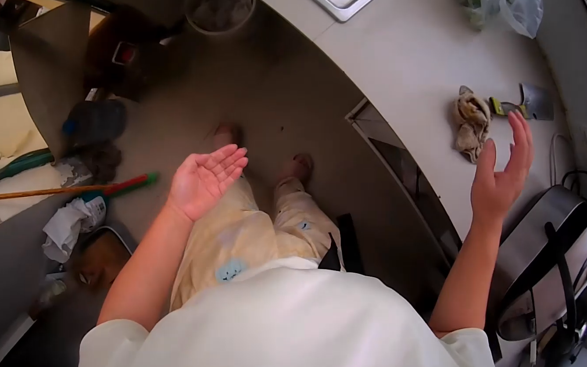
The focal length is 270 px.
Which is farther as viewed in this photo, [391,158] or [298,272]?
[391,158]

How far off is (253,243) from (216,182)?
11.7 cm

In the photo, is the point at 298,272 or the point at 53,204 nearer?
the point at 298,272

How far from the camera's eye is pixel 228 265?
37.6 centimetres

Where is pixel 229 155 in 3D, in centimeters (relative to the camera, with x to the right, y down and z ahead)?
(-10.2, -4.6, 42.7)

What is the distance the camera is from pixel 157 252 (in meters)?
0.336

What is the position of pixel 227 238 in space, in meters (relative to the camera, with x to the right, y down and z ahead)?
(-0.112, 0.093, 0.441)

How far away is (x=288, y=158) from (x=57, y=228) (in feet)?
3.547

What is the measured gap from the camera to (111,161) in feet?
3.699

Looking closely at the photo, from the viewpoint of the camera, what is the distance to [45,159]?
82.8cm

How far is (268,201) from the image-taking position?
1.248m

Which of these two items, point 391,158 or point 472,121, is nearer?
point 472,121

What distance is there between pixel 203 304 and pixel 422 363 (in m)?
0.219

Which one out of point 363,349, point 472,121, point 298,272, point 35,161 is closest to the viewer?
point 363,349

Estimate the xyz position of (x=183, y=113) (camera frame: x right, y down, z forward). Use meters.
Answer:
(-0.484, -0.328, 1.124)

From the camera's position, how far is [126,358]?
0.156 meters

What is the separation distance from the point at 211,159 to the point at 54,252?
1064 millimetres

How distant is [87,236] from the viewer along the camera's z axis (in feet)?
3.729

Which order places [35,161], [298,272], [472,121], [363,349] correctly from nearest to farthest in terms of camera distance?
[363,349], [298,272], [472,121], [35,161]

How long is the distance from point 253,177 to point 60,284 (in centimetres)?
154.2

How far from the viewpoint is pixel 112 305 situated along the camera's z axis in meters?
0.262

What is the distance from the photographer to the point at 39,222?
2.472 feet

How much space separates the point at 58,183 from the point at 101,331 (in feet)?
3.711
